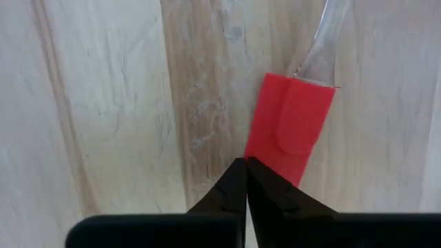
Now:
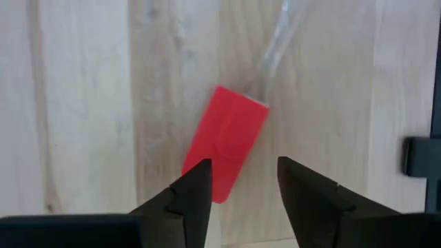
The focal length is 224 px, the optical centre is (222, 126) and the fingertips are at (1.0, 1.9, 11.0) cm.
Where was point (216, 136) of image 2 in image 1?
[274, 130]
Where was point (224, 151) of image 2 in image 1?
[285, 146]
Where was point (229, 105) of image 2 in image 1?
[285, 94]
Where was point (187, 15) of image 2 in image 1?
out of view
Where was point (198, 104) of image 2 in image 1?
[248, 93]
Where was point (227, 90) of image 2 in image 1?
[282, 78]
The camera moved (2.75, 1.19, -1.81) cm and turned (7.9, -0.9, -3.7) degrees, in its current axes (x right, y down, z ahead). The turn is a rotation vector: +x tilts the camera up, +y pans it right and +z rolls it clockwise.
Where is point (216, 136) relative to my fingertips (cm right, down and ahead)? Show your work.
Same point in image 1: (274, 130)
Lens distortion: small
Without the rotation = (274, 130) rotated by (-7.9, 0.9, 3.7) degrees = (277, 165)
Parallax in x = 277 - 216 = 61 px
Pixels from centre = 277 - 222 = 55 px
Depth = (focal length · move right - pixels from centre · move ahead) / parallax = (224 · 2.75 - 55 · (-1.81)) / 61 = (616 - (-99.55)) / 61 = 715.55 / 61 = 11.7 cm
Right of the camera = (x - centre x) · depth / focal length = (216 - 222) · 11.7 / 224 = -0.3 cm
Down from the camera = (y - centre y) · depth / focal length = (136 - 126) · 11.7 / 224 = 0.5 cm
Offset = (right, down, depth) - fingertips = (-0.3, 0.5, 11.7) - (1.0, 1.9, 11.0) = (-1.3, -1.4, 0.7) cm
Between the fingers? maybe
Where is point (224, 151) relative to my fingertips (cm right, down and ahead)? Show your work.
Same point in image 1: (285, 146)
Lens distortion: small
Without the rotation = (285, 146) rotated by (-7.9, 0.9, 3.7) degrees = (288, 182)
Parallax in x = 288 - 224 = 64 px
Pixels from centre = 288 - 222 = 66 px
Depth = (focal length · move right - pixels from centre · move ahead) / parallax = (224 · 2.75 - 66 · (-1.81)) / 64 = (616 - (-119.46)) / 64 = 735.46 / 64 = 11.5 cm
Right of the camera = (x - centre x) · depth / focal length = (224 - 222) · 11.5 / 224 = 0.1 cm
Down from the camera = (y - centre y) · depth / focal length = (151 - 126) · 11.5 / 224 = 1.3 cm
Offset = (right, down, depth) - fingertips = (0.1, 1.3, 11.5) - (1.0, 1.9, 11.0) = (-0.9, -0.6, 0.5) cm
Between the fingers? maybe
